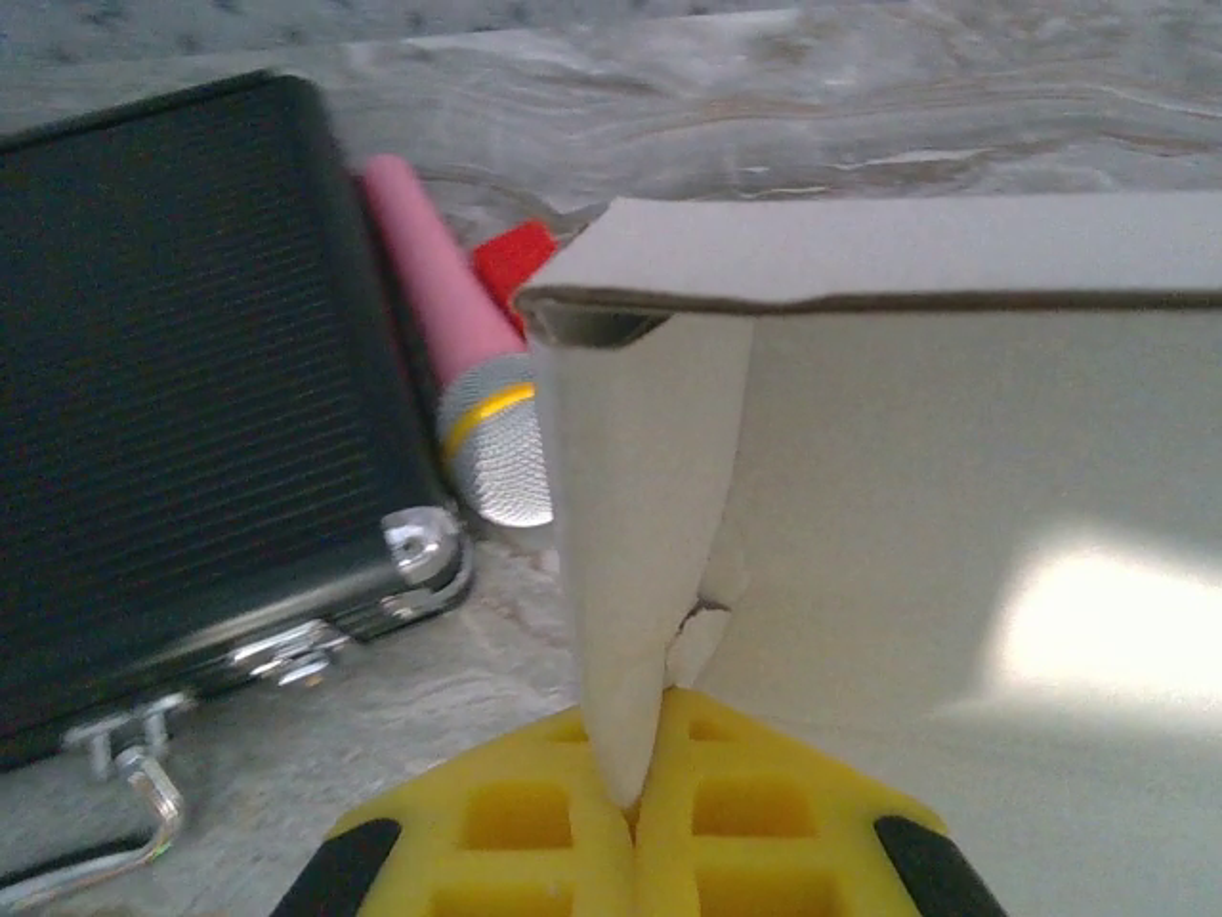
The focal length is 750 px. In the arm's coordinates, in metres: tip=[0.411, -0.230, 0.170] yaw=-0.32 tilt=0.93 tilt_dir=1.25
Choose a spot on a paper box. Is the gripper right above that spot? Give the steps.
Paper box: at (957, 574)
Spot straight below the gripper: (629, 807)
Gap right in the picture ≈ 0.066 m
Gap up in the picture ≈ 0.038 m
Picture right, in the arm's axes = (cos(yaw), sin(yaw)) = (cos(-0.32), sin(-0.32)) = (0.949, -0.315)
Picture up, in the arm's axes = (-sin(yaw), cos(yaw)) = (0.315, 0.949)
Move = gap right × picture right + gap up × picture up = 0.066 × (0.949, -0.315) + 0.038 × (0.315, 0.949) = (0.075, 0.015) m
Goal = tip + move = (0.411, -0.230) + (0.075, 0.015) = (0.486, -0.215) m
Distance to move = √(0.075² + 0.015²) = 0.076 m
Lined up (within 0.02 m)? 0.076 ≥ 0.02, so no
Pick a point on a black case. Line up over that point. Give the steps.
Black case: at (172, 363)
Spot straight below the gripper: (629, 807)
Gap right in the picture ≈ -0.131 m
Gap up in the picture ≈ 0.112 m
Picture right, in the arm's axes = (cos(yaw), sin(yaw)) = (cos(-0.32), sin(-0.32)) = (0.949, -0.315)
Picture up, in the arm's axes = (-sin(yaw), cos(yaw)) = (0.315, 0.949)
Move = gap right × picture right + gap up × picture up = -0.131 × (0.949, -0.315) + 0.112 × (0.315, 0.949) = (-0.089, 0.148) m
Goal = tip + move = (0.411, -0.230) + (-0.089, 0.148) = (0.322, -0.082) m
Distance to move = √((-0.089)² + 0.148²) = 0.173 m
Lined up already (within 0.02 m)? 0.173 ≥ 0.02, so no
